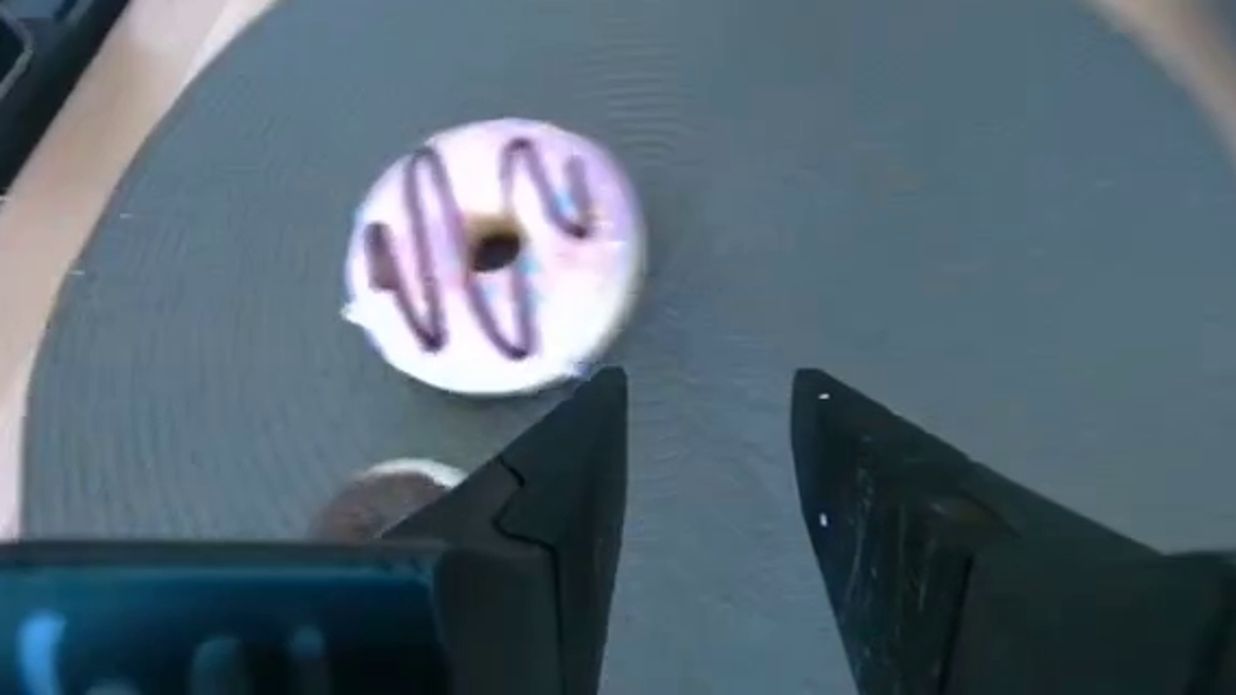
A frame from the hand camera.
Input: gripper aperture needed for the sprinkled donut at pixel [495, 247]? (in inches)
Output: Roughly 3.2 inches.
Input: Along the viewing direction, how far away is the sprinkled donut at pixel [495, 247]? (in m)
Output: Roughly 0.200 meters.
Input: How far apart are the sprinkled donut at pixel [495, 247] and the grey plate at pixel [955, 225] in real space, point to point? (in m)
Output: Roughly 0.136 meters.
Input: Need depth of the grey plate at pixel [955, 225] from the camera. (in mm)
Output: Roughly 212 millimeters.
